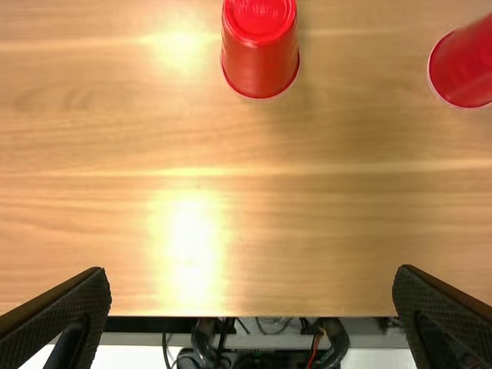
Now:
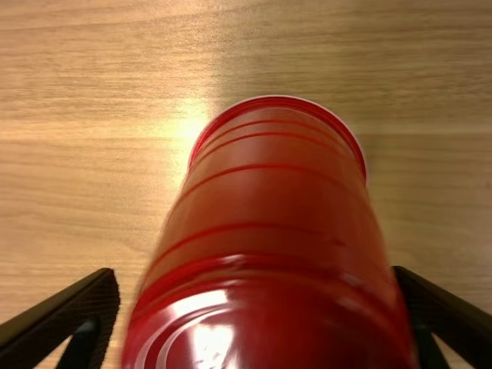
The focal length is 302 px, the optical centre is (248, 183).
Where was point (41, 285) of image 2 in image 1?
[126, 130]
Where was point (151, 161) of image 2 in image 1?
[203, 51]
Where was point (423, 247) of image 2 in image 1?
[331, 90]
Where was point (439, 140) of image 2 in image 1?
[326, 37]
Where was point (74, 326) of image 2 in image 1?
on the gripper
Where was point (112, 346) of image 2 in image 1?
[160, 176]
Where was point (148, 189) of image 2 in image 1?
[200, 65]
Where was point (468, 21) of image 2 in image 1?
out of view
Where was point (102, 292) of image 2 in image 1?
on the gripper
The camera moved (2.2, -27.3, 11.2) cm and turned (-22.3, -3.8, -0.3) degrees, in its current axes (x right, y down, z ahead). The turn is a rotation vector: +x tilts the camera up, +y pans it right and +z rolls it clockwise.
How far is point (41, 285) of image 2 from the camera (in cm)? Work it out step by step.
Match in image 1: (126, 130)
Lens distortion: small
With the camera's turn undone = (126, 130) rotated by (22.3, 3.8, 0.3) degrees = (132, -5)
Disparity in y = -5 - 285 = -290 px
Pixels from centre = -5 - 183 = -188 px
Depth = (focal length × move down - pixels from centre × move ahead) / disparity = (302 × (-27.3) - (-188) × 11.2) / (-290) = (-8244.6 - (-2105.6)) / (-290) = -6139 / (-290) = 21.2 cm
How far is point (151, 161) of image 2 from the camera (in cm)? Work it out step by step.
Match in image 1: (203, 51)
Lens distortion: small
With the camera's turn undone = (203, 51) rotated by (22.3, 3.8, 0.3) degrees = (214, -127)
Disparity in y = -127 - 161 = -288 px
Pixels from centre = -127 - 183 = -310 px
Depth = (focal length × move down - pixels from centre × move ahead) / disparity = (302 × (-27.3) - (-310) × 11.2) / (-288) = (-8244.6 - (-3472)) / (-288) = -4772.6 / (-288) = 16.6 cm
